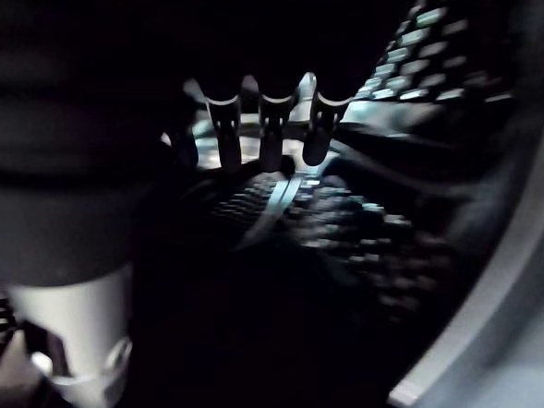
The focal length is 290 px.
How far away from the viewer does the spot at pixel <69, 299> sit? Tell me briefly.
The spot at pixel <69, 299> lies at roughly 70 millimeters from the camera.
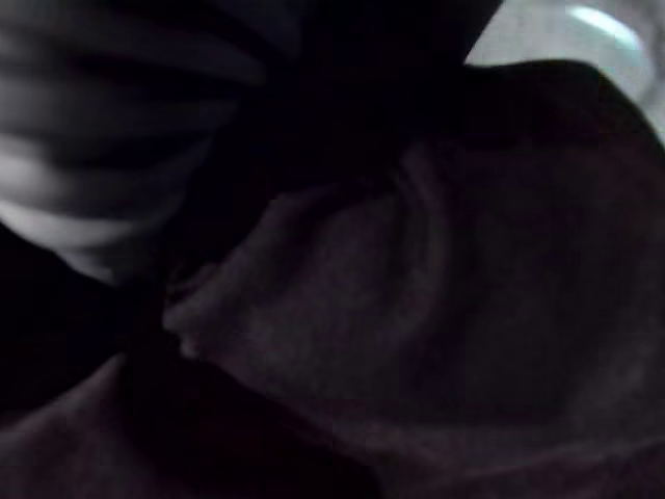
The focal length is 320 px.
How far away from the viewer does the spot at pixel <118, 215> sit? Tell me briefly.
The spot at pixel <118, 215> lies at roughly 66 millimeters from the camera.
